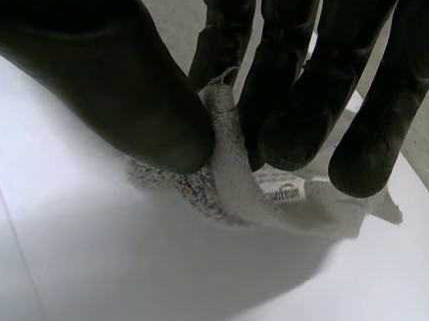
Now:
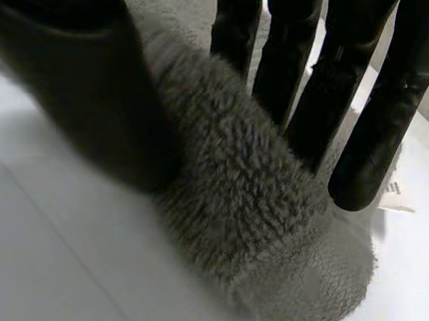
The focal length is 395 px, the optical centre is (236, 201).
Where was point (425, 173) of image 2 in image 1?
out of view
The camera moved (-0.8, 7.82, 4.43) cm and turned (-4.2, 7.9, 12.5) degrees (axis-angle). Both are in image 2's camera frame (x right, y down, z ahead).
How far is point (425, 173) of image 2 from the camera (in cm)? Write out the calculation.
In image 1: out of view, so can't triangulate
Estimated depth ≈ 41.3 cm
